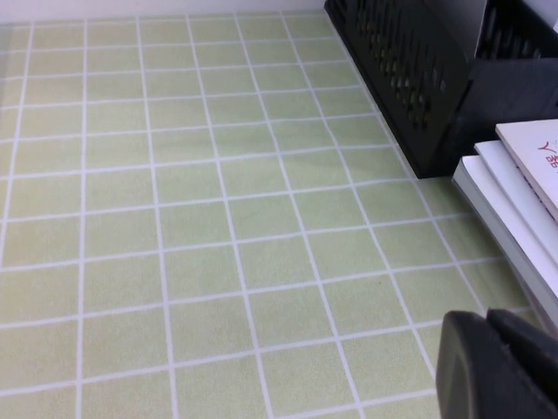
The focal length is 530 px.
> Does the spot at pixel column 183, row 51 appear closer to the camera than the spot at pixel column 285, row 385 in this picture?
No.
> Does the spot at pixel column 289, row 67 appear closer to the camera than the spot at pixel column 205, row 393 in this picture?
No.
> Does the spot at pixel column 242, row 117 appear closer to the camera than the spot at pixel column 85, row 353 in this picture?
No.
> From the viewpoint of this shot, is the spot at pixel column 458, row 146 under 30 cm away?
No.
